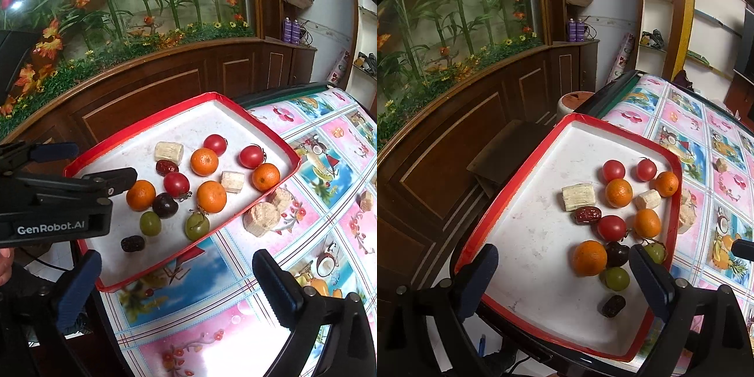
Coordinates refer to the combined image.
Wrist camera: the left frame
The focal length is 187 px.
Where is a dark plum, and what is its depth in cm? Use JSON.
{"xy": [165, 205], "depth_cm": 19.9}
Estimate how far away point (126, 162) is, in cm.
26.3
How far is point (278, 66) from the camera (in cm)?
91.5
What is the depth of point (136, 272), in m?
0.183
